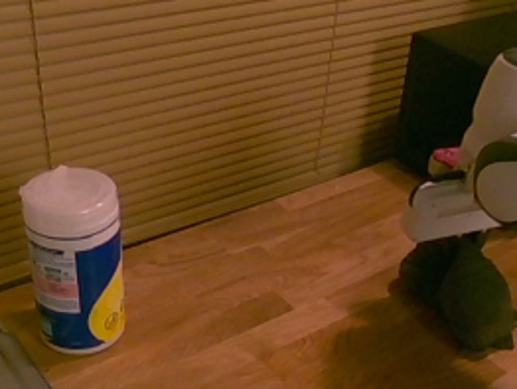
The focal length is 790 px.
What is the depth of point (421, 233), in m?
0.962
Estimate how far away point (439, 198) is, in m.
0.929
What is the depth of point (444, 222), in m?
0.962
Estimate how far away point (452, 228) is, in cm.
97.6
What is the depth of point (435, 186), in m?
0.928
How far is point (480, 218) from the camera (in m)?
0.983
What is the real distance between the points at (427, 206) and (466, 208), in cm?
6.3
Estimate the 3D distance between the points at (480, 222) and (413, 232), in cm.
9.6
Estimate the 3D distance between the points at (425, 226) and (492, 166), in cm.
18.5
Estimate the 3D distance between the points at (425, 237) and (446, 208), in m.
0.049
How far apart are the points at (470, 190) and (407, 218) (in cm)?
8.3
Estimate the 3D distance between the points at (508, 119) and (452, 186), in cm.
12.1
